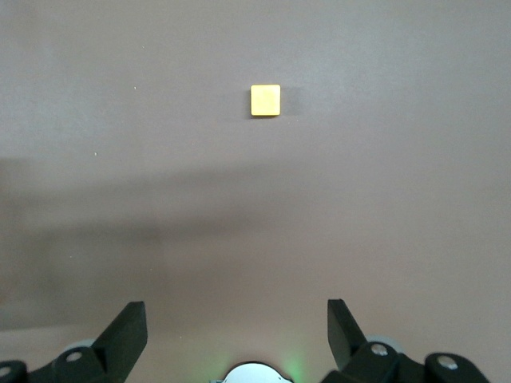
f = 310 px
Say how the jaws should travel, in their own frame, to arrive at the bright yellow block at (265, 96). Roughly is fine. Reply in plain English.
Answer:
Should be 3 cm to the right, 18 cm up and 39 cm forward.
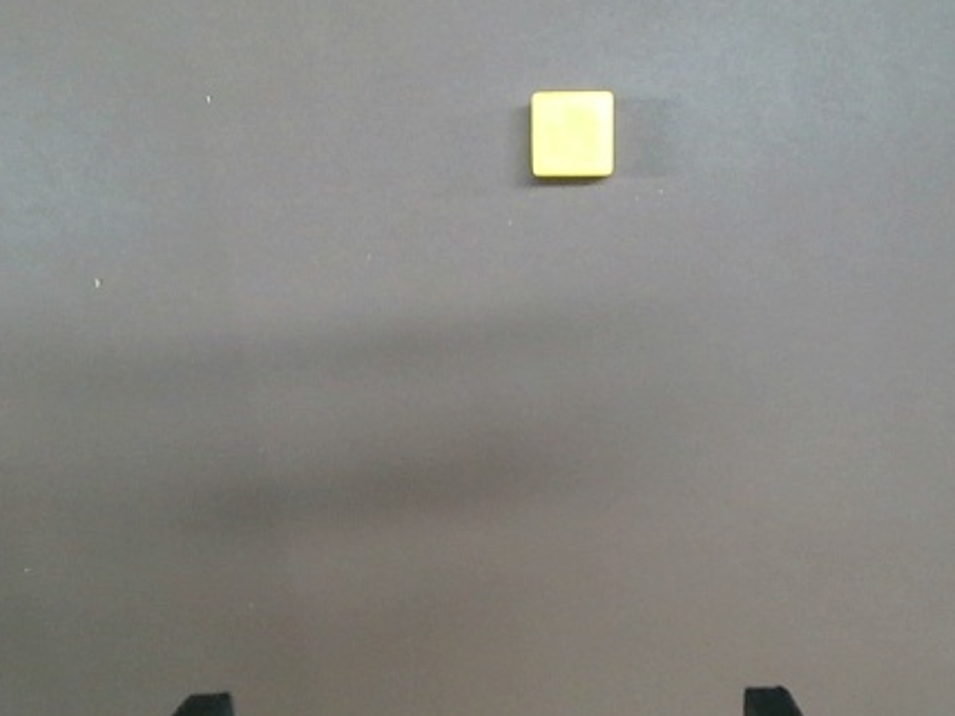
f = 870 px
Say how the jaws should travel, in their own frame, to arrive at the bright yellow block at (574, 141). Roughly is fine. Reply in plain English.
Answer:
Should be 3 cm to the right, 17 cm up and 39 cm forward.
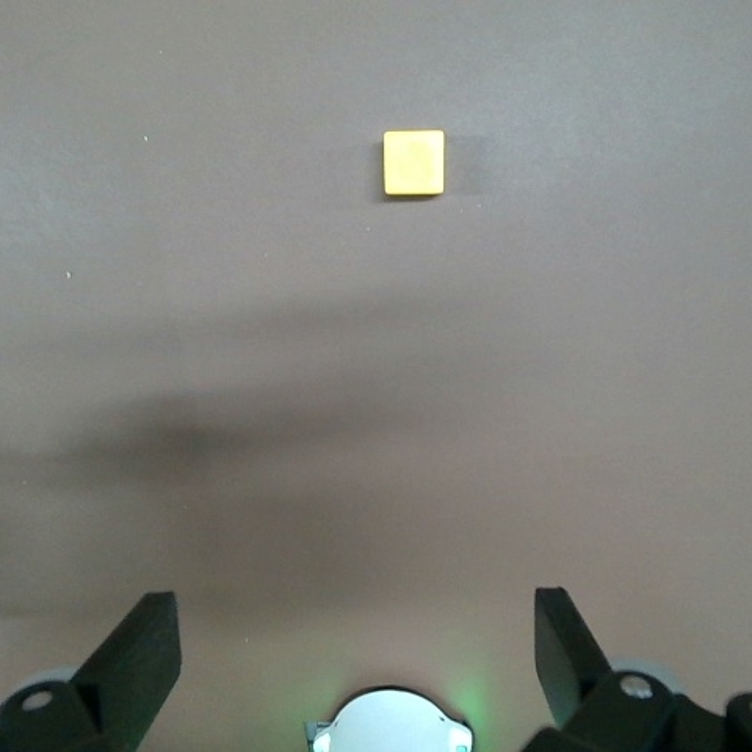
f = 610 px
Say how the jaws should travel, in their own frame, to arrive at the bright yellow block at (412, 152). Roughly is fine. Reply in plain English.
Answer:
Should be 3 cm to the right, 21 cm up and 37 cm forward.
